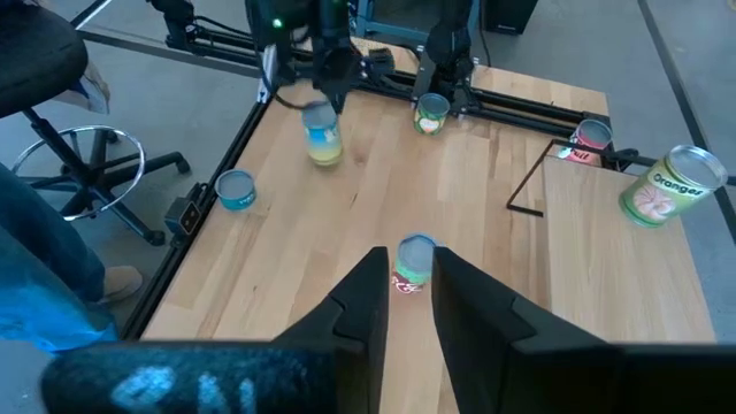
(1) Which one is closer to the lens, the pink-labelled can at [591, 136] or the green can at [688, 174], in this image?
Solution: The green can, it seems.
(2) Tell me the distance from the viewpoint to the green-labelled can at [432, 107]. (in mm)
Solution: Depth: 751 millimeters.
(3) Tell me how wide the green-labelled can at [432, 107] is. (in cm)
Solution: Roughly 6.0 centimeters.
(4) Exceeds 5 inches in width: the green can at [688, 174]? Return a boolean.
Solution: false
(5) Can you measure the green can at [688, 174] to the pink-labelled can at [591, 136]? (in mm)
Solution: It's about 302 millimeters.
